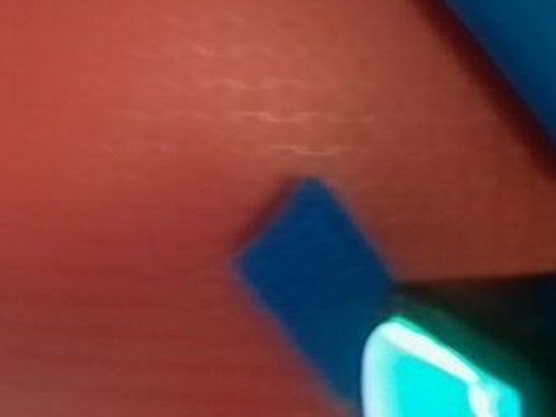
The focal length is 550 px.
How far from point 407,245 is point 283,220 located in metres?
0.031

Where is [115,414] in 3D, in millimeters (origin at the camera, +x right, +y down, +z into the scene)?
(-43, 56, 143)

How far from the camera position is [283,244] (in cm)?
14.4

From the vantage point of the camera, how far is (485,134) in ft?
0.478

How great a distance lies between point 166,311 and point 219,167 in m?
0.040

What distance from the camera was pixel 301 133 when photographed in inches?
5.59

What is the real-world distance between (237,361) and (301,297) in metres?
0.024

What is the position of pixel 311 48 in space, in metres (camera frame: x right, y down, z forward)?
(0.009, -0.040, 0.141)

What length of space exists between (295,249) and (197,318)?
3.1 centimetres

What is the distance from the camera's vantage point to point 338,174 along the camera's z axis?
143 mm

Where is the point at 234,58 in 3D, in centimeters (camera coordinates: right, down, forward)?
(-1.0, -3.8, 13.9)

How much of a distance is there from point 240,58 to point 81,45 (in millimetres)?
42

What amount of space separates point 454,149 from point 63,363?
115mm

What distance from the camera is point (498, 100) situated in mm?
145

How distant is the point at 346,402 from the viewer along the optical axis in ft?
0.484

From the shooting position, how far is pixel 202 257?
142mm

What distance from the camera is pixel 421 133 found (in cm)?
14.4

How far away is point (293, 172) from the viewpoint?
0.467 feet
